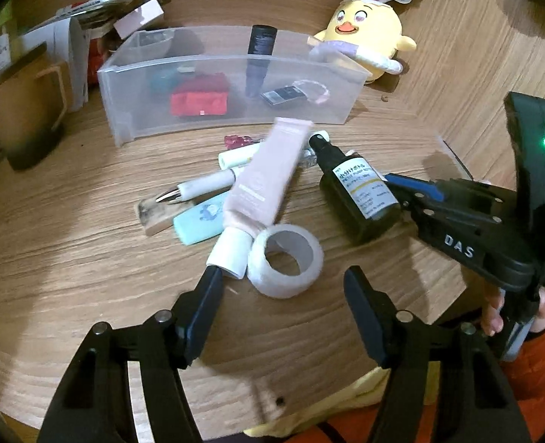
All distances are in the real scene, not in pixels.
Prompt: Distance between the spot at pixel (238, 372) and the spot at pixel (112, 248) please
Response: Around 4.2 inches

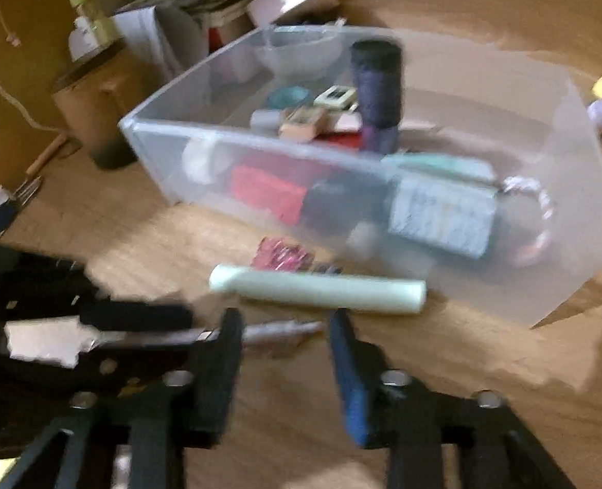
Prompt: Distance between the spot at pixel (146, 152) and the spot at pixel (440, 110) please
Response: Around 8.6 inches

